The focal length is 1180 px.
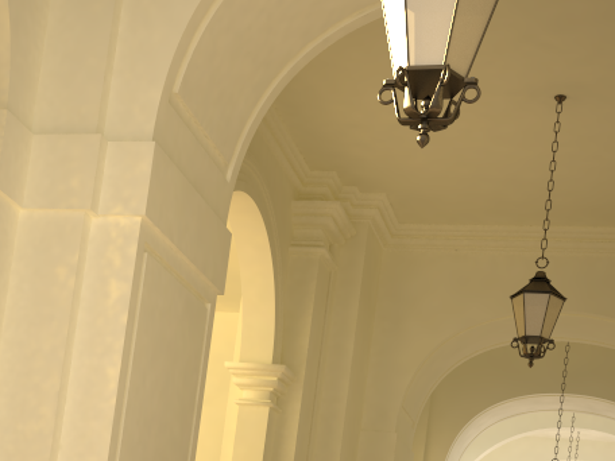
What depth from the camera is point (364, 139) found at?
13.0 meters

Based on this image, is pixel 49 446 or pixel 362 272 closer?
pixel 49 446

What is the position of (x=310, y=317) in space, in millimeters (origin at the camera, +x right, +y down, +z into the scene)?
(44, 956, 13466)

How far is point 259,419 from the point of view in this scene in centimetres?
1282

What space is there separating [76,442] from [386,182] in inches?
323

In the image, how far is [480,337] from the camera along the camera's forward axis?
15477 millimetres

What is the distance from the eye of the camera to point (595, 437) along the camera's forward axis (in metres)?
26.8

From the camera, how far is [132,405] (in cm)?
659

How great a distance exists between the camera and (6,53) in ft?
22.1

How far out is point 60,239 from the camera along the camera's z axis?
6.67 metres

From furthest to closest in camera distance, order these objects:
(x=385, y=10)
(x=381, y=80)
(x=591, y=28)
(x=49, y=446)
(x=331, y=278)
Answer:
1. (x=331, y=278)
2. (x=381, y=80)
3. (x=591, y=28)
4. (x=49, y=446)
5. (x=385, y=10)

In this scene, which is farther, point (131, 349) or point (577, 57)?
point (577, 57)

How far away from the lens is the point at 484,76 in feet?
37.7

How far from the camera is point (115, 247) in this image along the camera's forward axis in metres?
6.68

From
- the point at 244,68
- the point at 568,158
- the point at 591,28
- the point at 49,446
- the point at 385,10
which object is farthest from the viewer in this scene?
the point at 568,158

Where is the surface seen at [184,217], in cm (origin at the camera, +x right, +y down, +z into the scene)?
(-74, -8, 726)

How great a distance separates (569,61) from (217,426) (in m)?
10.6

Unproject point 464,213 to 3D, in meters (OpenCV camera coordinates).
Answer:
(1.86, -0.17, 14.74)

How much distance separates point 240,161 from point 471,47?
3590 millimetres

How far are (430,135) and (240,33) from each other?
5.46 metres

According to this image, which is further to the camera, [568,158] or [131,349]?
[568,158]

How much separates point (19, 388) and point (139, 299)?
843mm

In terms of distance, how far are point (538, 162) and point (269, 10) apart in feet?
20.0
